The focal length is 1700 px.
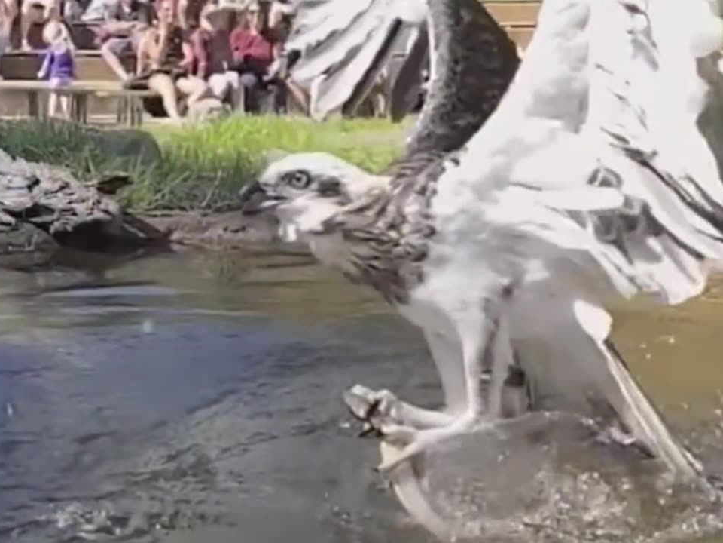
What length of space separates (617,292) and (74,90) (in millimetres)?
9556

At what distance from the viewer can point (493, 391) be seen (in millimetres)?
3477

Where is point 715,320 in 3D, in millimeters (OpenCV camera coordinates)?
(1291, 180, 6172)

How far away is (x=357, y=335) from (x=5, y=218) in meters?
3.23

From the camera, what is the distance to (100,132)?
10198 millimetres

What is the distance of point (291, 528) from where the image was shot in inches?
138

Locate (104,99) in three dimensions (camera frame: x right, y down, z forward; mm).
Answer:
(-1946, -1302, 12884)

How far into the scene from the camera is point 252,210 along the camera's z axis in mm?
3381

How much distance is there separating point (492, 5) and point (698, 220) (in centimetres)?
981

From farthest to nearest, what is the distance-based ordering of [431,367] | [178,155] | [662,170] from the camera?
1. [178,155]
2. [431,367]
3. [662,170]

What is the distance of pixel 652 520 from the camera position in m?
3.52

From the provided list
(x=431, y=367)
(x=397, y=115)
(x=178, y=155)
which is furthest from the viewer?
(x=178, y=155)

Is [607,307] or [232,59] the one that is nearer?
[607,307]

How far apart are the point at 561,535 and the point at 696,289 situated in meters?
0.57

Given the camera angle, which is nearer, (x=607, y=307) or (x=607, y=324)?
(x=607, y=324)

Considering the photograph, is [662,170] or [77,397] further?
[77,397]

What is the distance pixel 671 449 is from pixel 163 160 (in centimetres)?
658

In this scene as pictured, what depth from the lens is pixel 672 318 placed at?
20.2ft

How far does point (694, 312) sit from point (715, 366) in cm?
103

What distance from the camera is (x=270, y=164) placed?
11.1 ft

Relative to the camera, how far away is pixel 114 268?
303 inches

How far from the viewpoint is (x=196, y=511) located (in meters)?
3.65

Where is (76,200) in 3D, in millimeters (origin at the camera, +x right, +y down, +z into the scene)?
(-1383, -342, 8265)
